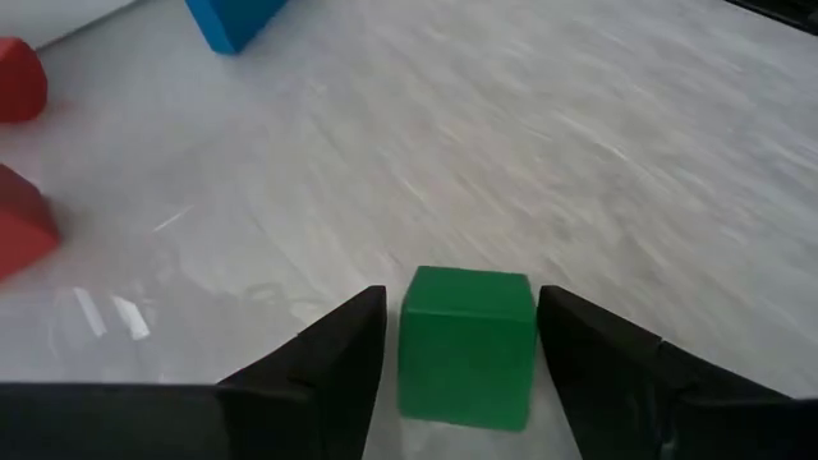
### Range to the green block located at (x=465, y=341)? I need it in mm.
92 mm

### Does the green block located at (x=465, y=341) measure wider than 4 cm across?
no

